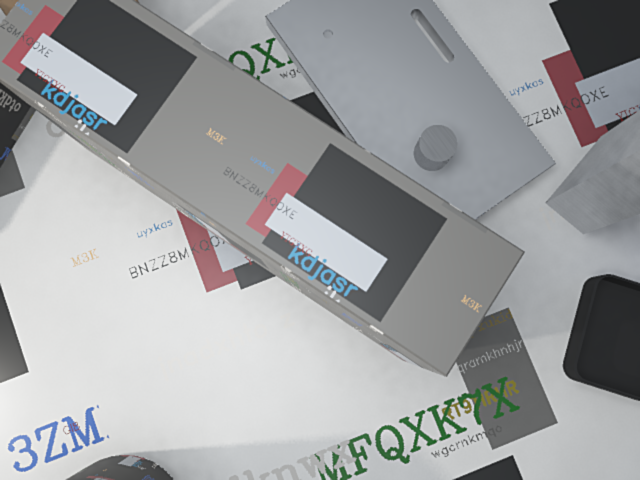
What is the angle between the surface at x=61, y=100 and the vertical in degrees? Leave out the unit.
90
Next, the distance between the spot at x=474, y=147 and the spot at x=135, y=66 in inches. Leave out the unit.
8.2
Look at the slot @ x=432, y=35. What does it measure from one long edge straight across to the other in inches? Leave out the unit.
0.3
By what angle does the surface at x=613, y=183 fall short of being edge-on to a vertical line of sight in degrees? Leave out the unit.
0
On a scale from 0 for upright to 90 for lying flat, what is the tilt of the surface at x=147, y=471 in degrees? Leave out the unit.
0
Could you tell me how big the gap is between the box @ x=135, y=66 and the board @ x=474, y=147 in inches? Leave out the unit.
0.2
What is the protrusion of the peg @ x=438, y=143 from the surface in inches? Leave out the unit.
0.9
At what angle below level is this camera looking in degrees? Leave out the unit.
82
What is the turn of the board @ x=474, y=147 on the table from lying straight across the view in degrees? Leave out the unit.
55
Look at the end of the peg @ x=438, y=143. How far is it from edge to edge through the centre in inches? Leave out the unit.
0.9
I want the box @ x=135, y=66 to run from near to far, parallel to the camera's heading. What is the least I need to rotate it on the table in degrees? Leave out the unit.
57
